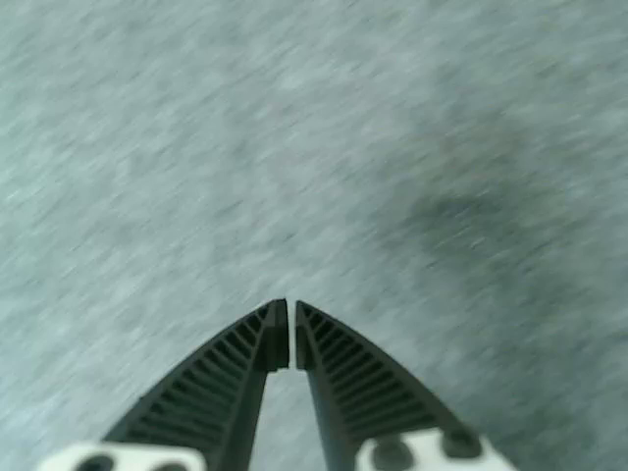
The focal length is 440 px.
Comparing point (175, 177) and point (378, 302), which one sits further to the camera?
point (175, 177)

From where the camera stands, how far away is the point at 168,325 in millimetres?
275

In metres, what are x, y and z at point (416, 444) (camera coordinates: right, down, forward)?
(0.018, 0.035, 0.075)

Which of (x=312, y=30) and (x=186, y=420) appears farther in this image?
(x=312, y=30)

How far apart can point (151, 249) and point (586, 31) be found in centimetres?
29.7

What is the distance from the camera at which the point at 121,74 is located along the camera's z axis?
312 mm

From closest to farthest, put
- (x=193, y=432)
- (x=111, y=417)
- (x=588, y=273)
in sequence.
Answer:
1. (x=193, y=432)
2. (x=588, y=273)
3. (x=111, y=417)

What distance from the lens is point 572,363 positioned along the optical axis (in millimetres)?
237

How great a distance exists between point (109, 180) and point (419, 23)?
0.226 meters

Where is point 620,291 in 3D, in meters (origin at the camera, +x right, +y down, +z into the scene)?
(0.166, 0.030, 0.239)

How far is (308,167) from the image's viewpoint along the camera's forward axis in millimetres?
277

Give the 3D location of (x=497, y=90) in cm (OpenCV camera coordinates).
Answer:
(11.0, -8.7, 26.6)

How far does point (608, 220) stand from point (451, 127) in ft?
0.329

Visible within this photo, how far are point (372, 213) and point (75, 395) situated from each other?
216 mm

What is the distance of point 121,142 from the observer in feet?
0.991

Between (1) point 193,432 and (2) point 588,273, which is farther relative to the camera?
(2) point 588,273

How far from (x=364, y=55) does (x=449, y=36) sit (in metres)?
0.053

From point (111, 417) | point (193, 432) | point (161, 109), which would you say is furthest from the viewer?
point (161, 109)

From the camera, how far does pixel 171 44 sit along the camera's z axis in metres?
0.308

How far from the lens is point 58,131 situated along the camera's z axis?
0.312 meters

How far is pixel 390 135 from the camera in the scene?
0.272m

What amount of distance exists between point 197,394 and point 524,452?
211 mm

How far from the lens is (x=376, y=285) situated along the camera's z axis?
0.850 feet
